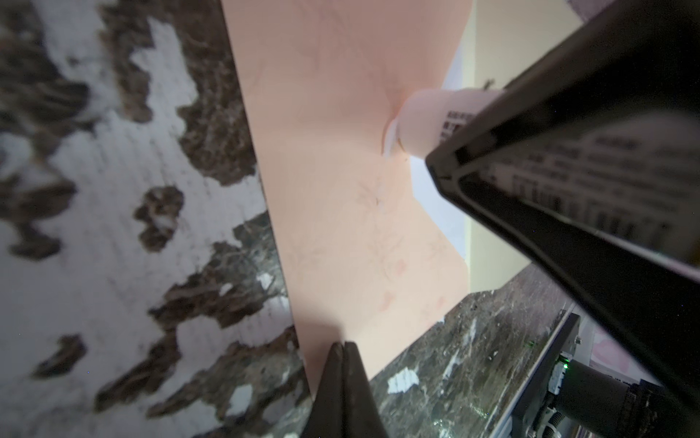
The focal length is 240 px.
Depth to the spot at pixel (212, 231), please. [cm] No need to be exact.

~7 centimetres

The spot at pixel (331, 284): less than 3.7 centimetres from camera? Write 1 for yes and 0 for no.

0

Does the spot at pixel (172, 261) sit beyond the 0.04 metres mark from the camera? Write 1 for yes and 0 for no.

1

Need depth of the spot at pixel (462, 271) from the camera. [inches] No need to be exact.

~6 inches

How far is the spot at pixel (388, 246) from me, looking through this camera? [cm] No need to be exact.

~10 centimetres

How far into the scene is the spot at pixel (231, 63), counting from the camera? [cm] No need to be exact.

~6 centimetres

